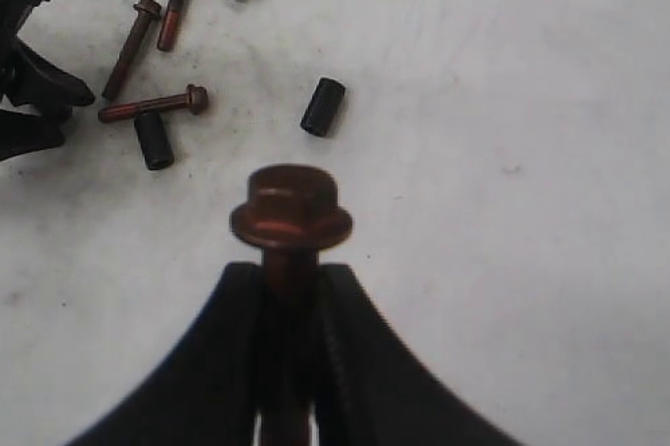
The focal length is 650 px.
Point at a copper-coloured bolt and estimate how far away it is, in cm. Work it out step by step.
Position in the image: (193, 101)
Edges: (106, 107), (208, 98)
Size in pixels = sqrt((208 - 106)^2 + (107 - 98)^2) = 102 px
Actual size ≈ 7.0 cm
Depth = focal length * actual size / size in pixels = 650 * 7.0 / 102 = 44.6 cm
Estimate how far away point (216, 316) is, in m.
0.094
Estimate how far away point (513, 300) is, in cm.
36.4
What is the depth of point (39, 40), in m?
0.466
